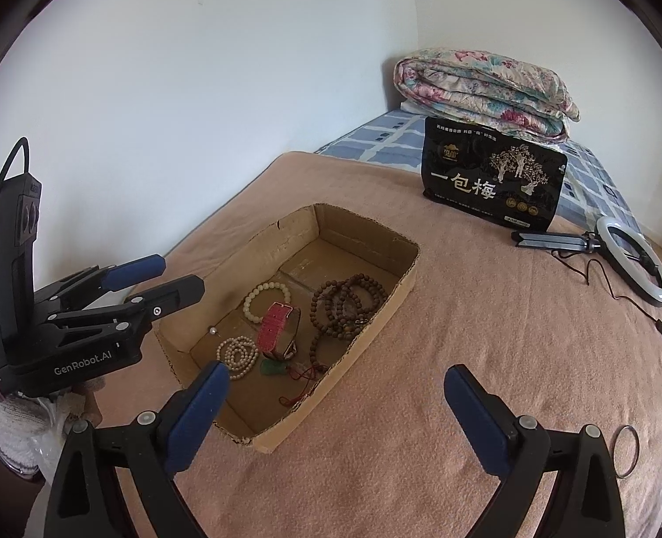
Prompt: Between the cardboard box near (402, 283) and the spot at (424, 153), which is at greater depth?
Response: The spot at (424, 153).

Prompt: camera distance: the single pearl near (212, 329) less than the folded floral quilt near (486, 90)? (Y/N)
Response: Y.

Prompt: Range to the pink-strapped watch near (277, 327)?
Response: 23.3 centimeters.

Prompt: i need the depth for the black printed bag near (492, 178)
Response: 35.1 centimeters.

Prompt: the depth at the spot at (227, 111)?
Response: 43.9 centimeters.

Prompt: Next, the distance between the folded floral quilt near (486, 90) and the pink-strapped watch near (277, 327).
Response: 107.5 centimeters.

Prompt: Along the viewing direction, how far away is the spot at (215, 78)?
Response: 38.0 centimeters.

